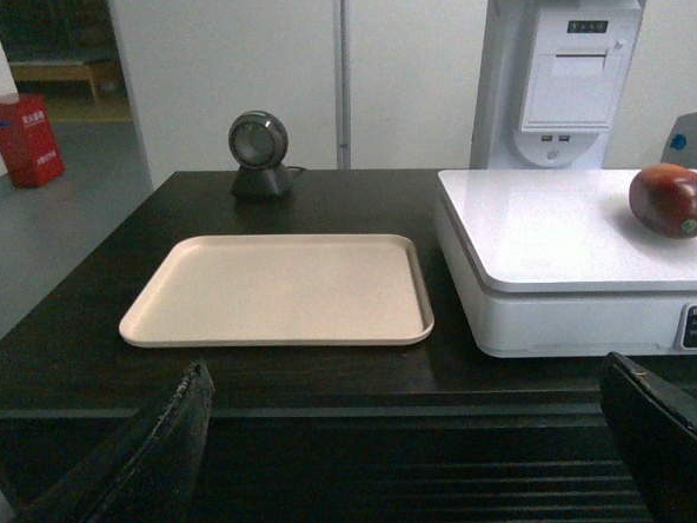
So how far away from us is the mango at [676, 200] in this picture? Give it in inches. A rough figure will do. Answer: Looks like 16 in.
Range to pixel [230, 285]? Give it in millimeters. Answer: Around 534 mm.
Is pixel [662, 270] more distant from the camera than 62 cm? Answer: No
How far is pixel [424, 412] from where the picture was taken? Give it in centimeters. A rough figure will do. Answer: The camera is 39 cm from pixel [424, 412].
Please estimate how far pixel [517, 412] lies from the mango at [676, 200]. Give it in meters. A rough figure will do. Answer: Around 0.23 m.
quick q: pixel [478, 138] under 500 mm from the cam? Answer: No
